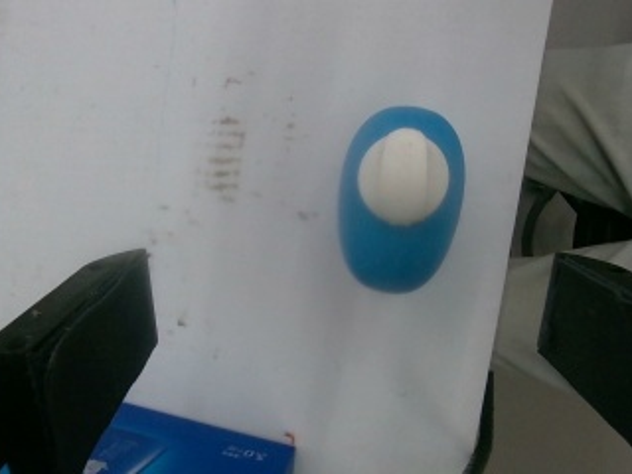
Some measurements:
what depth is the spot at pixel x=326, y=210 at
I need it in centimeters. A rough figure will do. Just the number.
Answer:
35
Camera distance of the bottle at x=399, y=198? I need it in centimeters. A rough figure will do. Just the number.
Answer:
16
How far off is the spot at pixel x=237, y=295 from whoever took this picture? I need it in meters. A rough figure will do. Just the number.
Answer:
0.37
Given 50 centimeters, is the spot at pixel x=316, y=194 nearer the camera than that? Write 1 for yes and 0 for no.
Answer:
1
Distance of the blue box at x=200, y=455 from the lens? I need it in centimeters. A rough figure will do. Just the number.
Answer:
33
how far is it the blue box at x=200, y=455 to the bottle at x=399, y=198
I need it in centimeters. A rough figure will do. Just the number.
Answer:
28
